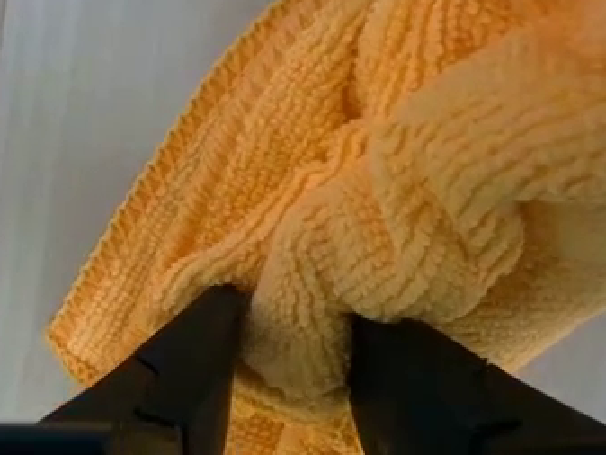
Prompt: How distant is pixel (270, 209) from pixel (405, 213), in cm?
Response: About 2.8 centimeters.

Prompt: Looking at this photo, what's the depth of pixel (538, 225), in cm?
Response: Roughly 9.4 centimeters from the viewpoint.

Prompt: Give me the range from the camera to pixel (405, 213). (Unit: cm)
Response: Maybe 9.1 centimeters.

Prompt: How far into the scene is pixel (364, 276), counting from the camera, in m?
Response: Pixel (364, 276) sits about 0.094 meters away.

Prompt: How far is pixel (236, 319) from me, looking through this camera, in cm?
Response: 9.2 centimeters from the camera.

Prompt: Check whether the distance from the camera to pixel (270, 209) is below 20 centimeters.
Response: yes

